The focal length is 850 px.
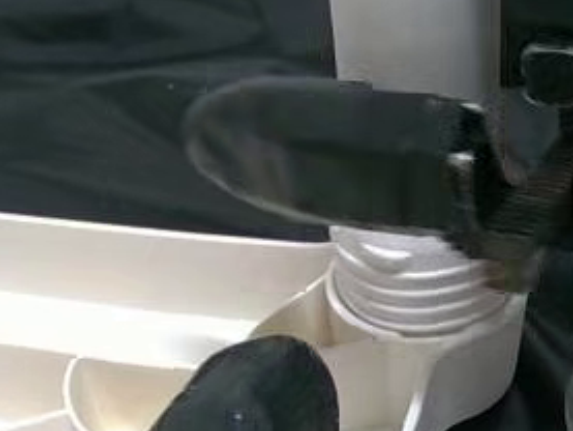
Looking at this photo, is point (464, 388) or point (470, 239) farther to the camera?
point (464, 388)

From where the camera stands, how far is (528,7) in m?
0.164

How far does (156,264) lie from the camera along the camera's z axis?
24.6cm

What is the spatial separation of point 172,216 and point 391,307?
127mm

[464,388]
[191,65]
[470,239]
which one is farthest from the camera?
[191,65]

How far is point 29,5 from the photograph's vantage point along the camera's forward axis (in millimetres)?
470

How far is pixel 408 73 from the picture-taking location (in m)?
0.188

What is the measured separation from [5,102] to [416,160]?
27.5cm

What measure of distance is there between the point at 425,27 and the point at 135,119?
208 millimetres

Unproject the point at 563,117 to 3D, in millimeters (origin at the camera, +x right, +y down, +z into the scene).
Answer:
(54, -19, 162)

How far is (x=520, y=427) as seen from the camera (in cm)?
22.1

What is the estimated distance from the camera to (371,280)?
0.198m

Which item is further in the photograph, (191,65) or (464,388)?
(191,65)

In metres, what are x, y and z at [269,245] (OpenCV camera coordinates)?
(-0.004, 0.008, 0.233)

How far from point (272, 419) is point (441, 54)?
12.5cm

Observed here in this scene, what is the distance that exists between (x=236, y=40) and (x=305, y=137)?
0.862ft

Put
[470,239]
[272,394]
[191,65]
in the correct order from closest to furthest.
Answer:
[272,394] < [470,239] < [191,65]

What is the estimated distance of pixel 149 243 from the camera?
0.243 m

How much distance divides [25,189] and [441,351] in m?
0.189

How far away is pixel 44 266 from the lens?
10.27 inches

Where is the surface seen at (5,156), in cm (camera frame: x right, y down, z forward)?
(-11.0, -2.2, 35.0)

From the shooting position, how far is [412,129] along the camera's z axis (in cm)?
15.8

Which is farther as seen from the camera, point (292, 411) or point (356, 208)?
point (356, 208)
